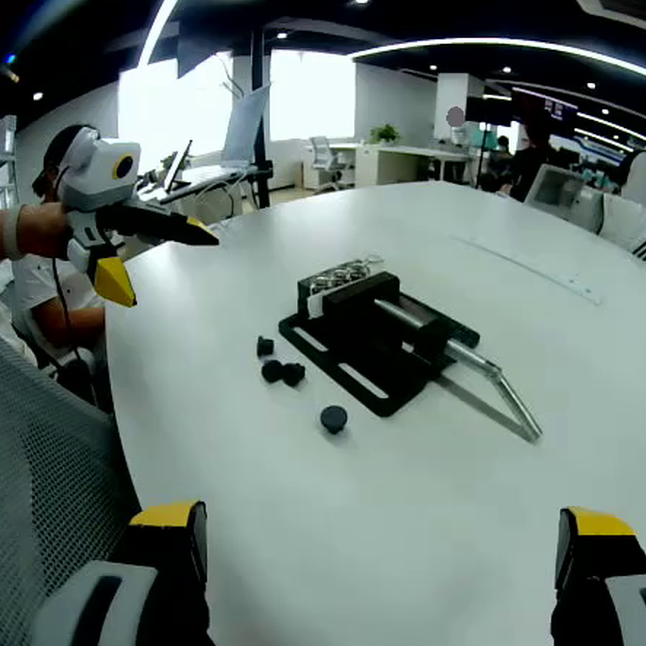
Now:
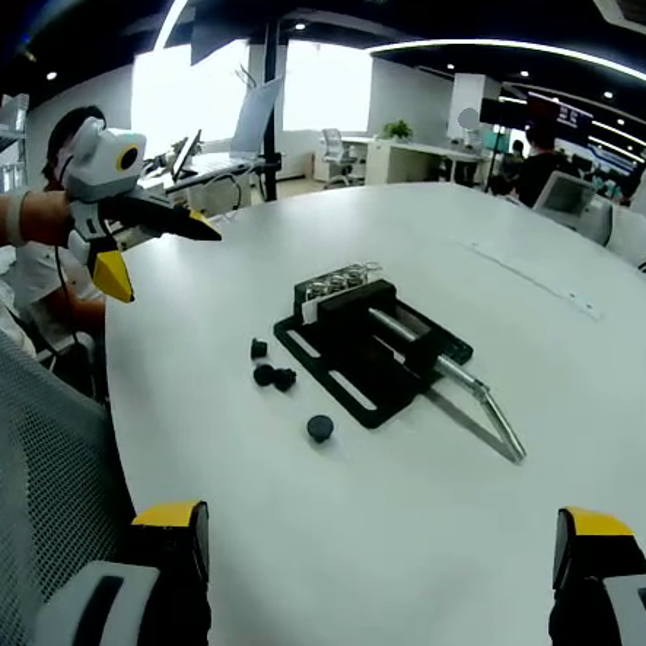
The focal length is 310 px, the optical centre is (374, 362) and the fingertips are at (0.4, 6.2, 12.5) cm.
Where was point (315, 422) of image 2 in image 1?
[328, 413]
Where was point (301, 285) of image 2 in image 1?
[304, 280]
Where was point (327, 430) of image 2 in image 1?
[341, 421]
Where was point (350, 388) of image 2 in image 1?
[361, 379]
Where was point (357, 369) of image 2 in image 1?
[366, 360]
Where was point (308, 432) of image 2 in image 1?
[321, 423]
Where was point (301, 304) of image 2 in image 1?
[305, 298]
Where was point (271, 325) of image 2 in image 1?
[276, 324]
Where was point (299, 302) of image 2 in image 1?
[304, 297]
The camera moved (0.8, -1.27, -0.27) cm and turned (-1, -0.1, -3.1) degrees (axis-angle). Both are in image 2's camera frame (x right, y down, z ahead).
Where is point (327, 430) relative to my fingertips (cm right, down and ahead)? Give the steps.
In image 1: (341, 421)
Lens distortion: too large to triangulate
Depth by eye ≈ 21.0 cm
Right of the camera ≈ -3.2 cm
Down from the camera ≈ 4.8 cm
Offset = (right, down, depth) − fingertips = (-3.2, 4.8, 21.0) − (0.4, 6.2, 12.5) = (-3.6, -1.4, 8.5) cm
If I closed now, would that point be between the fingertips? no
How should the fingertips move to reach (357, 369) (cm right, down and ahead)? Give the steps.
In image 1: (366, 360)
Lens distortion: small
Without the rotation = (366, 360) rotated by (1, 0.1, 3.1) degrees = (367, 354)
Shift in y = 354 − 369 = -15 px
Pixels from centre = 354 − 362 = -8 px
Depth = (focal length × move down − pixels from centre × move ahead) / shift = (310 × (-1.27) − (-8) × (-0.27)) / (-15) = (-393.7 − 2.16) / (-15) = -395.86 / (-15) = 26.4 cm
Right of the camera = (x − centre x) × depth / focal length = (357 − 374) × 26.4 / 310 = -1.4 cm
Down from the camera = (y − centre y) × depth / focal length = (369 − 362) × 26.4 / 310 = 0.6 cm
Offset = (right, down, depth) − fingertips = (-1.4, 0.6, 26.4) − (0.4, 6.2, 12.5) = (-1.8, -5.6, 13.9) cm
If I closed now, would that point be between the fingertips? no
